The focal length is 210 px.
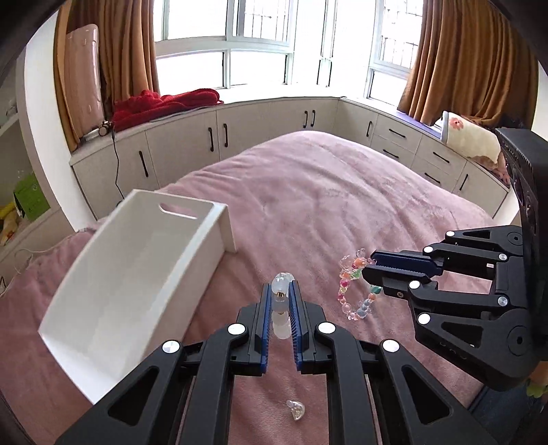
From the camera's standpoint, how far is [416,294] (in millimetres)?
105

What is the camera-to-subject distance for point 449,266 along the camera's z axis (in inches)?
4.67

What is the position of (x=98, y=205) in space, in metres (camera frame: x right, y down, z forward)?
(-0.769, -0.137, 0.667)

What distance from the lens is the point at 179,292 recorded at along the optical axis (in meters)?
0.209

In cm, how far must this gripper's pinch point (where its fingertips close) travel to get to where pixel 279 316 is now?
1.6

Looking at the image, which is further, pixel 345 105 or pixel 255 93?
pixel 345 105

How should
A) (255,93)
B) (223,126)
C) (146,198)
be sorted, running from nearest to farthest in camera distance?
(146,198)
(223,126)
(255,93)

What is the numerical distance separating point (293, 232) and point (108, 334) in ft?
1.173

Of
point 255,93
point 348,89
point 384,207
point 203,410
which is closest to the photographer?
point 203,410

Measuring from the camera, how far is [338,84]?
1.817m

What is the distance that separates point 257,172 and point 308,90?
4.569ft

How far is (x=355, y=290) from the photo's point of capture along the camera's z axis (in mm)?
291

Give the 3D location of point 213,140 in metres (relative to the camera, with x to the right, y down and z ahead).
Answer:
(-0.305, -0.472, 0.929)

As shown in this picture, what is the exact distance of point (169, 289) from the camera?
0.597 ft

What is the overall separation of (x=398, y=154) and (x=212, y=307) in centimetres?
152.1

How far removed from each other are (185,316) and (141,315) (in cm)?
8.7

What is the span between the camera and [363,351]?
6.9 cm

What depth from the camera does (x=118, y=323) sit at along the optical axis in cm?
23.5

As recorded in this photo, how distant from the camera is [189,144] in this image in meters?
0.851

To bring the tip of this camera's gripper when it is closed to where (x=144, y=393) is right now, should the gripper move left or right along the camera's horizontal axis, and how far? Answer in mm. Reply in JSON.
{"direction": "left", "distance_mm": 45}

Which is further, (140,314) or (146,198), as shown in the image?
(146,198)

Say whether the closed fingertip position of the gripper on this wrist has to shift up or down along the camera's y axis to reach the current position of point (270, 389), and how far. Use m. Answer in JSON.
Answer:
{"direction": "down", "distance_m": 0.146}

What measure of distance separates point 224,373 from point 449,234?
0.581 ft

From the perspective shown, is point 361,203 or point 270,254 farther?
point 361,203

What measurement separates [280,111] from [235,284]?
1128 millimetres

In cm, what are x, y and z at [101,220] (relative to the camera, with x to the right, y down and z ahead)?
(-41.6, -3.8, 37.3)

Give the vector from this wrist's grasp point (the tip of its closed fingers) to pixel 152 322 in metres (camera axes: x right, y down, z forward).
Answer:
(-0.113, 0.044, 0.027)
